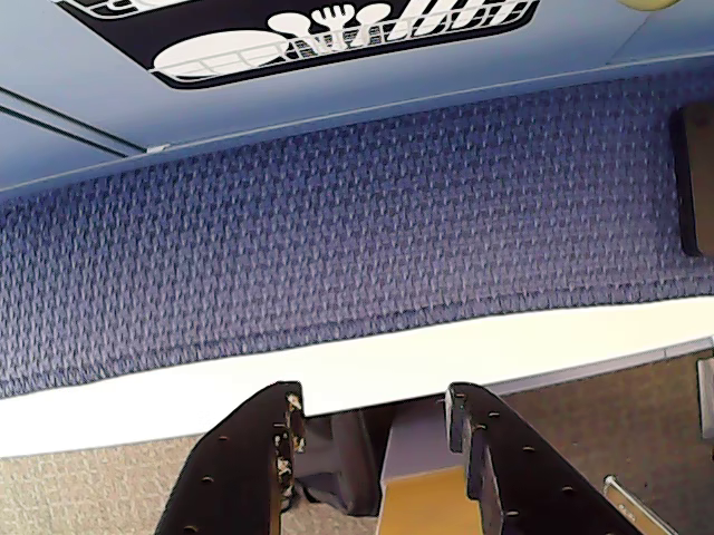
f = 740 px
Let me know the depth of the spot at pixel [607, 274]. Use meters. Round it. roughly 0.34 meters
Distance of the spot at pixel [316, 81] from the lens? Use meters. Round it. roughly 0.28 meters
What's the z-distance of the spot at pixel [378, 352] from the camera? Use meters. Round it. roughly 0.35 meters
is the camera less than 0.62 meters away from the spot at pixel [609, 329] yes
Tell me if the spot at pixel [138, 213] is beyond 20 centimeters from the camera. yes
